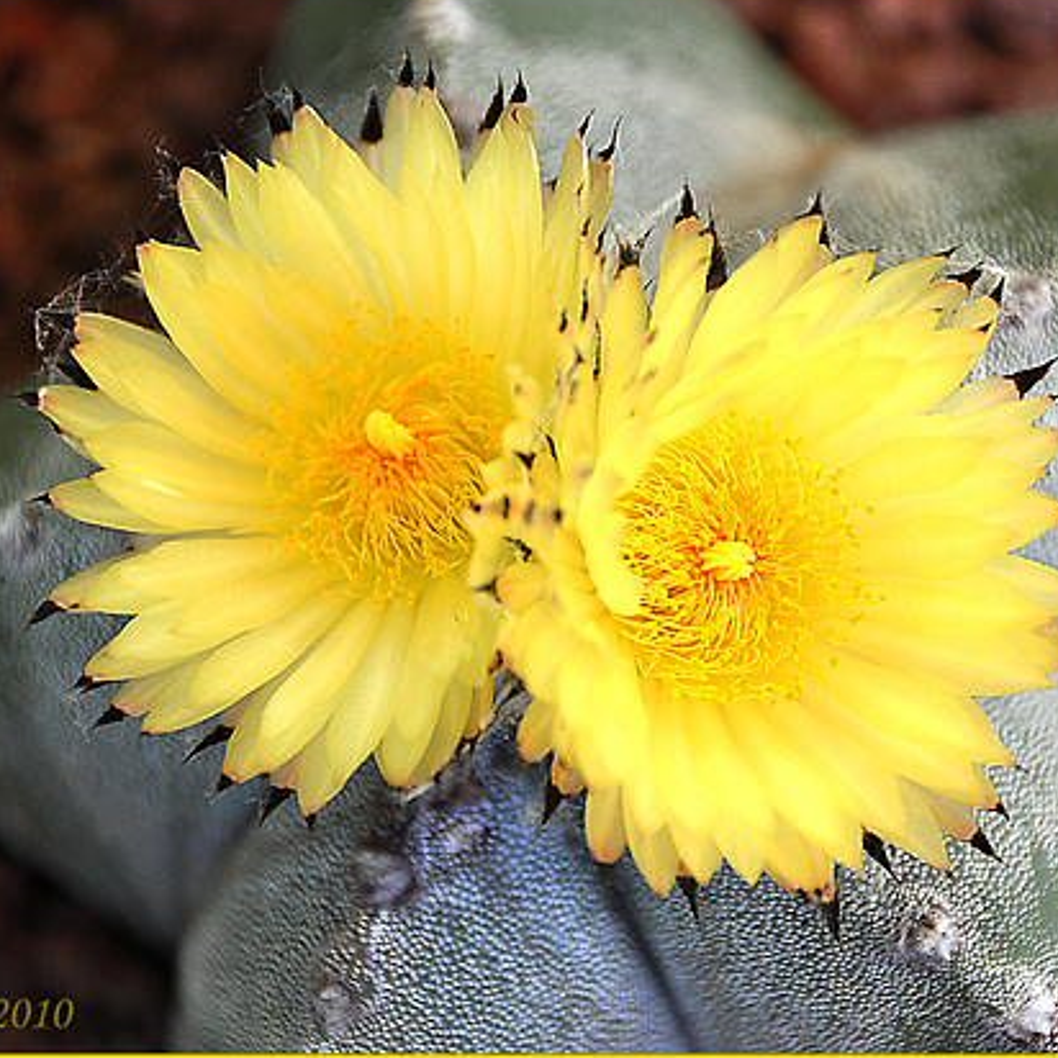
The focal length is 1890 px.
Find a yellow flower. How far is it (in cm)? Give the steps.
Pixel: (322, 437)
Edge pixels: (224, 771), (430, 83)
Span in the image = √((430 - 224)² + (771 - 83)²) = 718 px
Real span ≈ 4.7 cm
Distance from the camera = focal length · real span / span in the image = 1890 · 4.7 / 718 = 12.4 cm
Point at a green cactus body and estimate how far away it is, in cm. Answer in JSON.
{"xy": [14, 674], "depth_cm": 16.0}
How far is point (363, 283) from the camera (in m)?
0.125
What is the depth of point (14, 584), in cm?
15.6
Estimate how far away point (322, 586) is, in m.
0.123
